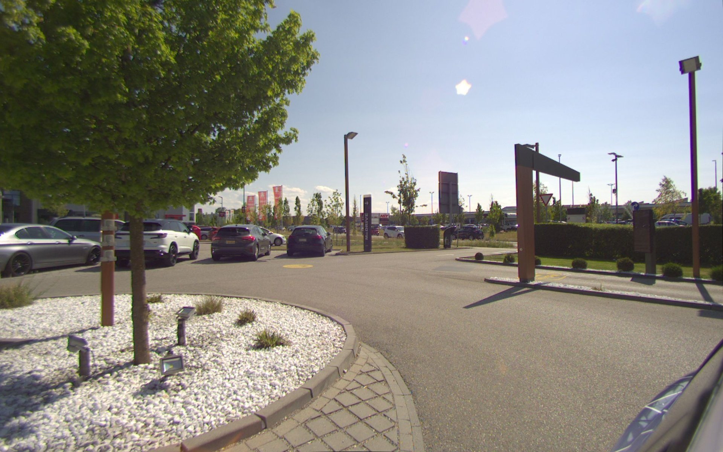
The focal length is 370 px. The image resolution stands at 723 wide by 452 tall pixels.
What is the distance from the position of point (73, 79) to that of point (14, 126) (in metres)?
0.61

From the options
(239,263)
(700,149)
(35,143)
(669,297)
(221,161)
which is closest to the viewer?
(35,143)

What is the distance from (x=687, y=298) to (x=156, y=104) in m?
8.87

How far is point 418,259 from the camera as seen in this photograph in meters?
15.6

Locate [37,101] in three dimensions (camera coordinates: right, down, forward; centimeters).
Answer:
(-188, -68, 220)

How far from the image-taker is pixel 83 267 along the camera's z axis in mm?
12576

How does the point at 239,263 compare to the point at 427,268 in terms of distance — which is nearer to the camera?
the point at 427,268

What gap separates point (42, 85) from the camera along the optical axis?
6.76 ft

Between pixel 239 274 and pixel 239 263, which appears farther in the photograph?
pixel 239 263

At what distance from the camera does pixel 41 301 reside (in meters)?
6.71

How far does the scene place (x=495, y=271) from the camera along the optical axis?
12.0 meters

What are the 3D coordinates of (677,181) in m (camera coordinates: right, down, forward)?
(32.43, -3.89, 37.78)

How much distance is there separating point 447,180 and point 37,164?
104 ft

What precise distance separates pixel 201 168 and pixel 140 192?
0.56 meters

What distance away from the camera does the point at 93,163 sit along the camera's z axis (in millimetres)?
2995

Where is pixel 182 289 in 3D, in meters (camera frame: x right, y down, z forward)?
(-3.85, 1.44, 8.24)

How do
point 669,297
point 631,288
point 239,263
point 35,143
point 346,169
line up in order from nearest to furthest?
point 35,143 < point 669,297 < point 631,288 < point 239,263 < point 346,169

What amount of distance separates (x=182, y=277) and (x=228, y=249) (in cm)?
462

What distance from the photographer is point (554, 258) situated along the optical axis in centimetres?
1538

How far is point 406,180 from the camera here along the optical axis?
2579 centimetres

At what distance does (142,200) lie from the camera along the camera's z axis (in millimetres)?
3244

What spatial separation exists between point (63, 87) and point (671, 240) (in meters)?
18.6

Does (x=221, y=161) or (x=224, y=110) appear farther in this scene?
(x=221, y=161)
